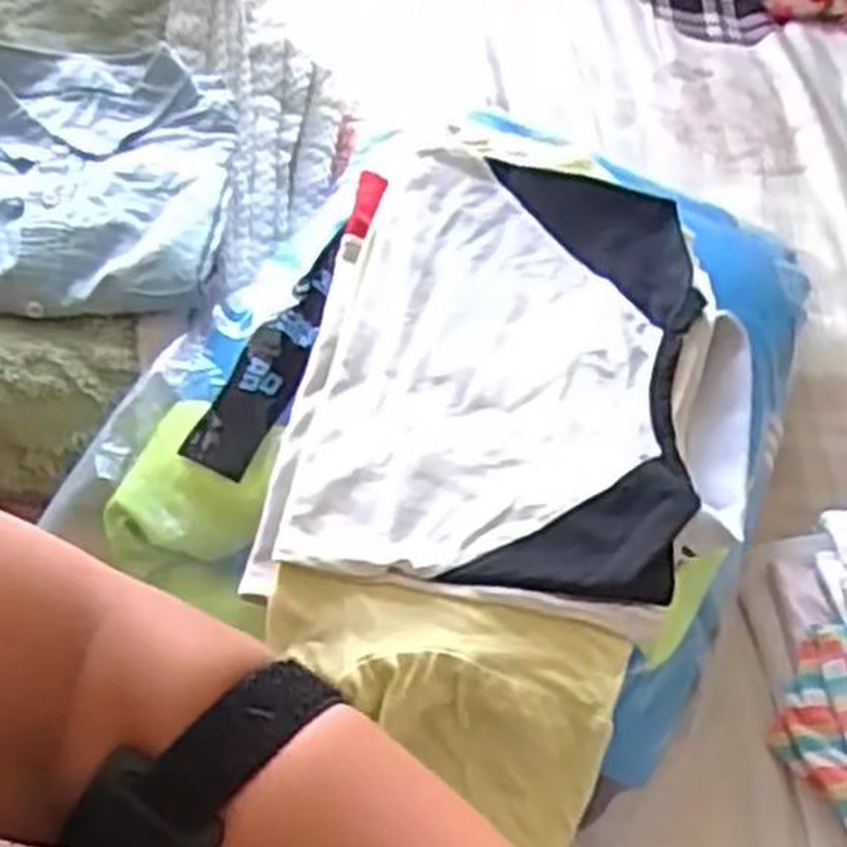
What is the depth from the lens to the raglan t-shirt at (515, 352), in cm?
64.3
